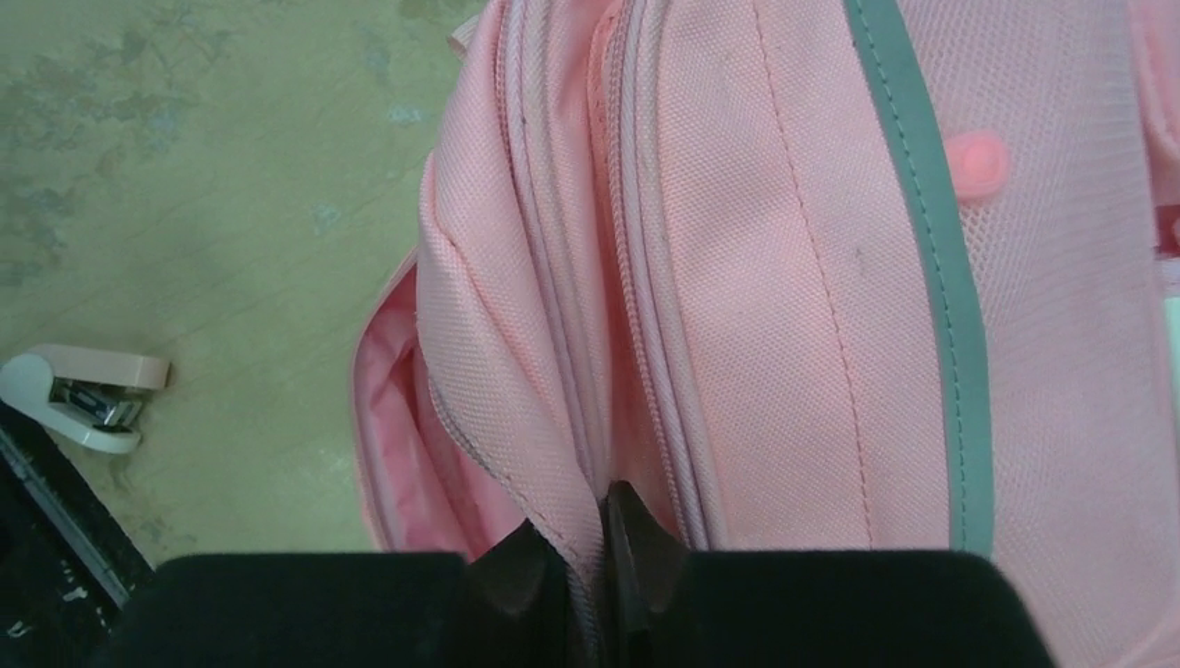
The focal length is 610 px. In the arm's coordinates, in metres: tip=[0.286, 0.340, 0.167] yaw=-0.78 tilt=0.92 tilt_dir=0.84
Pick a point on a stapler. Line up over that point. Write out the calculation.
Stapler: pixel (80, 388)
Where the gripper would land: (610, 471)
Gap right in the picture ≈ -0.259 m
Gap up in the picture ≈ 0.040 m
Picture right, in the arm's axes = (cos(yaw), sin(yaw)) = (cos(-0.78), sin(-0.78)) = (0.711, -0.703)
Picture up, in the arm's axes = (-sin(yaw), cos(yaw)) = (0.703, 0.711)
Move = gap right × picture right + gap up × picture up = -0.259 × (0.711, -0.703) + 0.040 × (0.703, 0.711) = (-0.156, 0.211) m
New position = tip + move = (0.286, 0.340) + (-0.156, 0.211) = (0.130, 0.551) m
Length of the move = √((-0.156)² + 0.211²) = 0.262 m
Lined up to begin with (within 0.02 m)? 0.262 ≥ 0.02, so no
